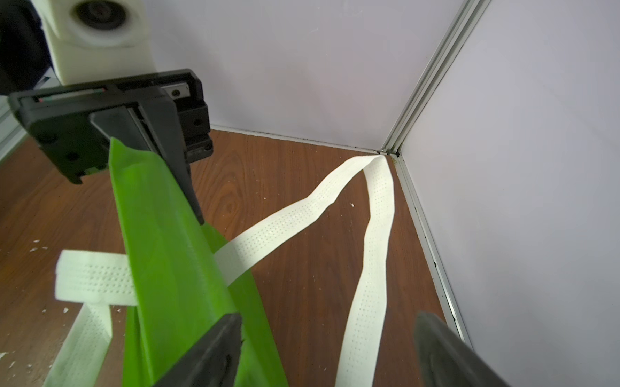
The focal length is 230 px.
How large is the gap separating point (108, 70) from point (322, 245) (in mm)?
358

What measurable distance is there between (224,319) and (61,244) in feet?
1.276

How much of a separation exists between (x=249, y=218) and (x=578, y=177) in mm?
454

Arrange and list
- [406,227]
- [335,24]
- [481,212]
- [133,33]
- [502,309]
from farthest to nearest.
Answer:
[406,227] → [335,24] → [481,212] → [502,309] → [133,33]

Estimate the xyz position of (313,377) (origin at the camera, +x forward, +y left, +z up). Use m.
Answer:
(0.308, -0.005, -0.226)

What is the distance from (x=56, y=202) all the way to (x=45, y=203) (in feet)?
0.043

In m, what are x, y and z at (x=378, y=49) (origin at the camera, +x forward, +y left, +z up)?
(0.460, -0.136, 0.268)

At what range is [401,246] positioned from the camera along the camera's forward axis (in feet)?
1.540

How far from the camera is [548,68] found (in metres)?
0.301

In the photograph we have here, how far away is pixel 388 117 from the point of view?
0.576m

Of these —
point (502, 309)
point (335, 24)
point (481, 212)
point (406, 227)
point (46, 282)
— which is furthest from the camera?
point (406, 227)

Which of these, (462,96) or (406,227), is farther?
(406,227)

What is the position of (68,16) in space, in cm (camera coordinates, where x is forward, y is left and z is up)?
(10.5, 10.6, 7.2)

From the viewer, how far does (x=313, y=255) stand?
1.353ft

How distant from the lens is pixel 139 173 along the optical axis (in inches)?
4.17

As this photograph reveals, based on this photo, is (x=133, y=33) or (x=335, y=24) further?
(x=335, y=24)

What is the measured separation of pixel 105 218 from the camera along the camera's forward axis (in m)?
0.361

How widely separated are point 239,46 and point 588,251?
0.578m

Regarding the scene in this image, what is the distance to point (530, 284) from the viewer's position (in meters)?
0.296

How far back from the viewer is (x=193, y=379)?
6.7 centimetres

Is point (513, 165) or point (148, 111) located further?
point (513, 165)

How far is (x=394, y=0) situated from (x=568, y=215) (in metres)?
0.399

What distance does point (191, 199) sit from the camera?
0.126 metres
